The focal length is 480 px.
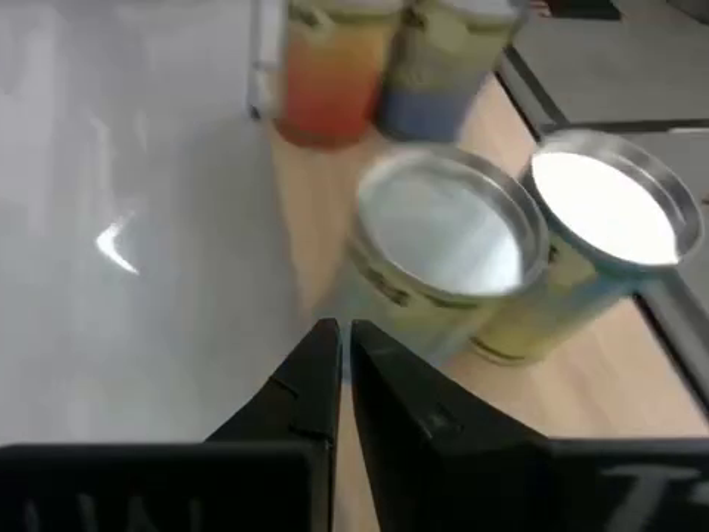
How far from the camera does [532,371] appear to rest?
264 millimetres

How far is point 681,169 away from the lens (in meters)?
1.91

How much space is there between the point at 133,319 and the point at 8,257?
0.09 metres

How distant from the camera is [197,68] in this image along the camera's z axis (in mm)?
410

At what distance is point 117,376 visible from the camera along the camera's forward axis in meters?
0.25

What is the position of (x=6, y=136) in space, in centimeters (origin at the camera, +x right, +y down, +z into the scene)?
(-25.4, -9.5, 32.7)

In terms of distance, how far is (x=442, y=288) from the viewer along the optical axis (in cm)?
16.3

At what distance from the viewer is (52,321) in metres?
0.26

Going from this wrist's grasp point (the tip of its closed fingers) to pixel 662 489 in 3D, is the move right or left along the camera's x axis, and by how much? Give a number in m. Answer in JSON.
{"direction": "right", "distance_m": 0.023}

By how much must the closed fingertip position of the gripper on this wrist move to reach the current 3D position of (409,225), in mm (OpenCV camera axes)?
(20, -33, 65)

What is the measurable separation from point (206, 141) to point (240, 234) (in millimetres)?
93

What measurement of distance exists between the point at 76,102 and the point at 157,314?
203 millimetres

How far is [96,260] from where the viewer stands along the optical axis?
28.9 centimetres

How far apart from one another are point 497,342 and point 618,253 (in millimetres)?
79

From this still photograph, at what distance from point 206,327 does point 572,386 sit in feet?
0.67

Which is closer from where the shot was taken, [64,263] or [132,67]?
[64,263]

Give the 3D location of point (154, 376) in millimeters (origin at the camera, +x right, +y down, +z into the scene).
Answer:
(-111, 61, 259)

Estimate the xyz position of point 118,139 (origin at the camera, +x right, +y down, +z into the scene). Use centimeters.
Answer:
(-17.7, -9.5, 34.7)

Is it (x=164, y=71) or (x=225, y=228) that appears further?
(x=164, y=71)

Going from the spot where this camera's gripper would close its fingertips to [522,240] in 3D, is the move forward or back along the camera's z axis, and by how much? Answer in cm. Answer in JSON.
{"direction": "forward", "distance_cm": 7.3}

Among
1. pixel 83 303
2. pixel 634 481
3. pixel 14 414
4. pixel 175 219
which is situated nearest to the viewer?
pixel 634 481

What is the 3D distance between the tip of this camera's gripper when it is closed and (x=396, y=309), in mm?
68

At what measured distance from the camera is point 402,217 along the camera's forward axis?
17.6 centimetres

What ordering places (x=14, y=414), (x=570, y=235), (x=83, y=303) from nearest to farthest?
(x=570, y=235) → (x=14, y=414) → (x=83, y=303)

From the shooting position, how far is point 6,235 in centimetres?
28.5

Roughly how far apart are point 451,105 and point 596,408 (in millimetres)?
189

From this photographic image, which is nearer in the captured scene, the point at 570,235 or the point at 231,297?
the point at 570,235
